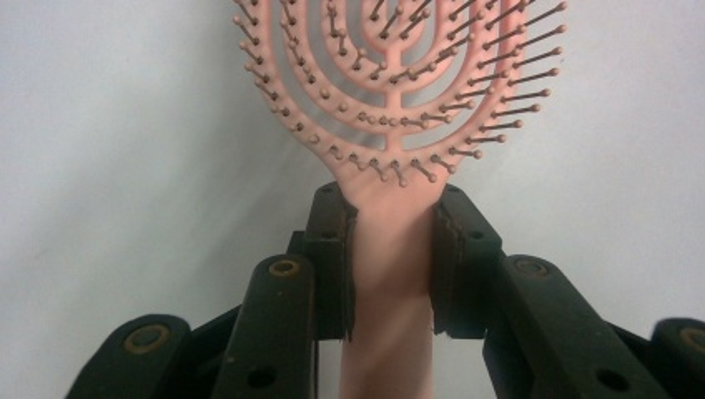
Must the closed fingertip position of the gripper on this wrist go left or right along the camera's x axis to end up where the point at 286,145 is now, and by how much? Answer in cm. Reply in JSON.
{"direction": "left", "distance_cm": 3.6}

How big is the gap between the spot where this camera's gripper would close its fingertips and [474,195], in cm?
5.5

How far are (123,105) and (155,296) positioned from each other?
0.253ft

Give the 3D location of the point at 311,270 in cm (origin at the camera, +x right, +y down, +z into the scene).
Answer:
(-0.8, 1.4, 7.1)

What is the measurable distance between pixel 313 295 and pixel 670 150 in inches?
6.82

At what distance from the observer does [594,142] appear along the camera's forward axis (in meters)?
0.152

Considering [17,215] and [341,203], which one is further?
[17,215]

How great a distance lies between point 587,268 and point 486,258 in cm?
10.8

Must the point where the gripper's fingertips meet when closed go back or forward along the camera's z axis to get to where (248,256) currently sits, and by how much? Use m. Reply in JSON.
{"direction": "forward", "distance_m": 0.031}

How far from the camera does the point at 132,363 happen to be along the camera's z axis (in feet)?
0.172

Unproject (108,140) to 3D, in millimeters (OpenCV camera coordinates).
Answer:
(-97, -24, 142)

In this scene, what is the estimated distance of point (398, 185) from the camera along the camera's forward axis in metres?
0.087

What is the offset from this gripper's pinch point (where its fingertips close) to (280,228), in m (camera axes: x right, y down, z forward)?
(-0.039, 0.004, 0.032)

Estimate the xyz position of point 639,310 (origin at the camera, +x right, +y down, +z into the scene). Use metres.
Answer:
(0.123, 0.047, 0.154)

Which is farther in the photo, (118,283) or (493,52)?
(118,283)

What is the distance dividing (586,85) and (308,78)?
133mm

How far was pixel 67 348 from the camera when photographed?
141 millimetres

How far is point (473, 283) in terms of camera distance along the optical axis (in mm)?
75

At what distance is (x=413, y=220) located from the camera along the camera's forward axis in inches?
3.54

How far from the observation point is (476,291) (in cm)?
7.6

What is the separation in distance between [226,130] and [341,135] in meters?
0.078

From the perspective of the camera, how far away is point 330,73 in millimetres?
80

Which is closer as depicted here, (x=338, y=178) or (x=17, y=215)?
(x=338, y=178)

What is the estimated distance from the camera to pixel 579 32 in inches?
5.97

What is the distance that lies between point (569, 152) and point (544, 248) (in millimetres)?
42
